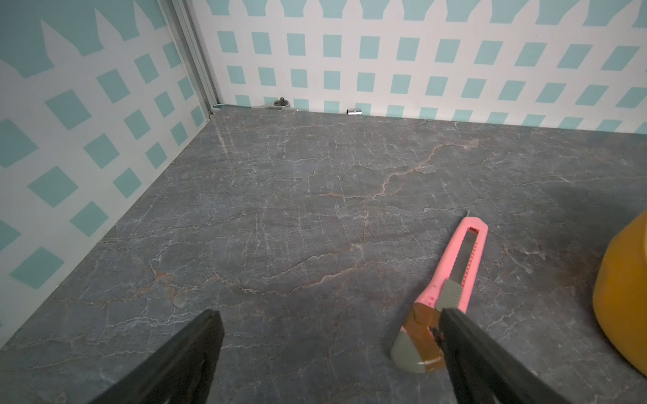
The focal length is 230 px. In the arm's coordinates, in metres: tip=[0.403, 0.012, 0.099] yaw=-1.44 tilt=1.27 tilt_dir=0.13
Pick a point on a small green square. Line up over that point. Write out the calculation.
Small green square: at (91, 217)
Where the gripper would land: (326, 372)
Error right in the image ≈ -0.279 m
Error up in the image ≈ 0.145 m
Image right, in the arm's axes = (cos(yaw), sin(yaw)) = (cos(-1.44), sin(-1.44)) = (0.130, -0.991)
Image up, in the arm's axes = (-sin(yaw), cos(yaw)) = (0.991, 0.130)
Move = error right × image right + error up × image up = -0.279 × (0.130, -0.991) + 0.145 × (0.991, 0.130) = (0.107, 0.295) m
Goal = tip + move = (0.403, 0.012) + (0.107, 0.295) = (0.510, 0.307) m
Length of the move = √(0.107² + 0.295²) = 0.314 m
Lined up already (within 0.02 m)? 0.314 ≥ 0.02, so no
